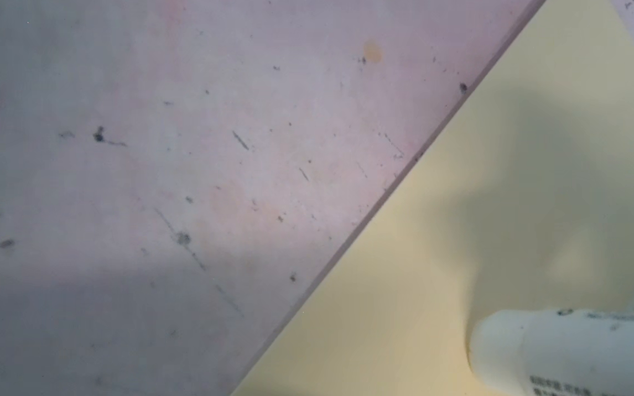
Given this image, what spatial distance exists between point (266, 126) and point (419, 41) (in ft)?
0.188

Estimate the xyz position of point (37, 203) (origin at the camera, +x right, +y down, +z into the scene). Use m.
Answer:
(-0.056, 0.002, 0.089)

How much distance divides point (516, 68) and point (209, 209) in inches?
4.44

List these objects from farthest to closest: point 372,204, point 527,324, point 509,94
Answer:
point 509,94 > point 372,204 > point 527,324

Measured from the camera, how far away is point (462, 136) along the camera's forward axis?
0.119 meters

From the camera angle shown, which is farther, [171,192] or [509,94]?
[509,94]

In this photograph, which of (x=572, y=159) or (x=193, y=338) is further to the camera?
(x=572, y=159)

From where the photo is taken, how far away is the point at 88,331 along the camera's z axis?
84 mm

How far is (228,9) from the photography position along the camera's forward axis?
0.361 feet

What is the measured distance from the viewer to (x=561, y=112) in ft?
0.437

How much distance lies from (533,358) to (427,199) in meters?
0.051

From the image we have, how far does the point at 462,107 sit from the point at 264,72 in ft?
0.204

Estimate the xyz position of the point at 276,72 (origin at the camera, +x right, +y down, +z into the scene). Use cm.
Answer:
(-1.0, -3.0, 10.9)

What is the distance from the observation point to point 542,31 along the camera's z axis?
140mm

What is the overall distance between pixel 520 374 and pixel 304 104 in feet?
0.285

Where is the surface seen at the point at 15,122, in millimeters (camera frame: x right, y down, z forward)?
(-60, -13, 93)

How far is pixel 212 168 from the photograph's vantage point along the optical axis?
0.099 m

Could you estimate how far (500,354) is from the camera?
88 millimetres

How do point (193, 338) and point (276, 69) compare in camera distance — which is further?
point (276, 69)

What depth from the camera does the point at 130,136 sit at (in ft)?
0.317

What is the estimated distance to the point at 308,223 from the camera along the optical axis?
100 millimetres

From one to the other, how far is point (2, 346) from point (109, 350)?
0.018 m

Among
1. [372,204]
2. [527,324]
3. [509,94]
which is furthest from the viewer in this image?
[509,94]
